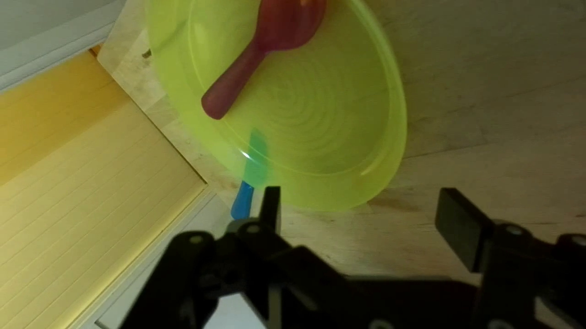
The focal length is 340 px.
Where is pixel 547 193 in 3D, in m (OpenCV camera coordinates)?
(0.130, 0.015, 0.174)

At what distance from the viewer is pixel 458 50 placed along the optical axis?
15.0cm

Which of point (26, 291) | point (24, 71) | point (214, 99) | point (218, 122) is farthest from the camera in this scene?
point (26, 291)

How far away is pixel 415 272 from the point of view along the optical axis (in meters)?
0.289

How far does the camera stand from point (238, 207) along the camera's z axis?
1.251 ft

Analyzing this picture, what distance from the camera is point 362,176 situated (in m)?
0.223

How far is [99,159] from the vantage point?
7.784 feet

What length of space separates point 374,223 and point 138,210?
8.400 ft

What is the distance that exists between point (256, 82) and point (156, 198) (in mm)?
2595

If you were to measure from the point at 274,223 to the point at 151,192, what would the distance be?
8.803 ft

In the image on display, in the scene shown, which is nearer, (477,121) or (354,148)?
(477,121)

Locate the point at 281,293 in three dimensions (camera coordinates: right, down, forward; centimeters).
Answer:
(-0.4, 3.7, 9.7)

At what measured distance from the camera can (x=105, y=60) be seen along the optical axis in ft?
1.092

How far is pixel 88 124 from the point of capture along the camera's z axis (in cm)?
234.6

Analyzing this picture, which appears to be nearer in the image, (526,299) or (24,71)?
(526,299)

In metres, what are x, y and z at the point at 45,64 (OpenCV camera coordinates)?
(-0.997, -0.405, 1.341)

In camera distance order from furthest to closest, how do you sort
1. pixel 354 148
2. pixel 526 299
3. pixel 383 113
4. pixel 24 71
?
pixel 24 71 > pixel 354 148 > pixel 383 113 > pixel 526 299

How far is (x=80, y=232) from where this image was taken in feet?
7.402

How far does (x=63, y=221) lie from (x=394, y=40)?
2.613 m

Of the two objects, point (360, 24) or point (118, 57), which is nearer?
point (360, 24)

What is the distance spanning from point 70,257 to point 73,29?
153.1 centimetres

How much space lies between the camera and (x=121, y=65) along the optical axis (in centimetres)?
32.1
